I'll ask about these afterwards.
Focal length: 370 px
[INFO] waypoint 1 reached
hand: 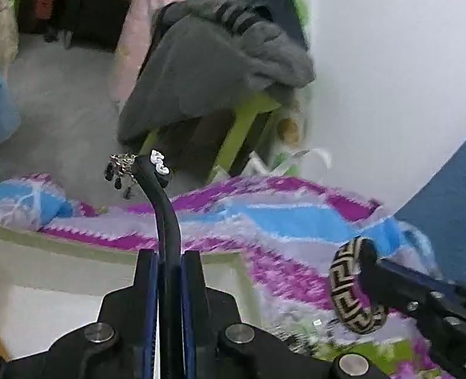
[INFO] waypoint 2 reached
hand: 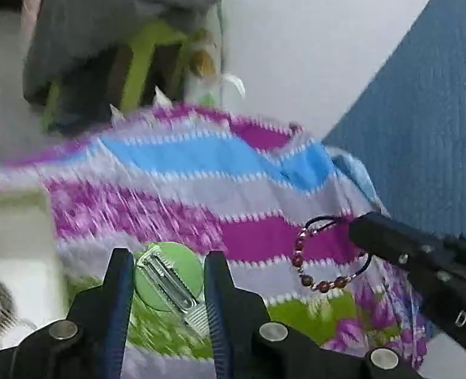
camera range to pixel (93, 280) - 305 mm
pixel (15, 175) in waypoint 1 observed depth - 907 mm
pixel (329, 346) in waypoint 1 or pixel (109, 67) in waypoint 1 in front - pixel (329, 346) in waypoint 1
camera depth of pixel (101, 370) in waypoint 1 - 67 mm
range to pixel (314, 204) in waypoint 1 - 603 mm
